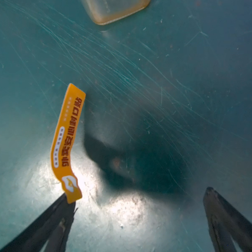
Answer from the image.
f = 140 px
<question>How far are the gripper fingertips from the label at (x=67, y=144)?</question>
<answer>6.2 centimetres</answer>
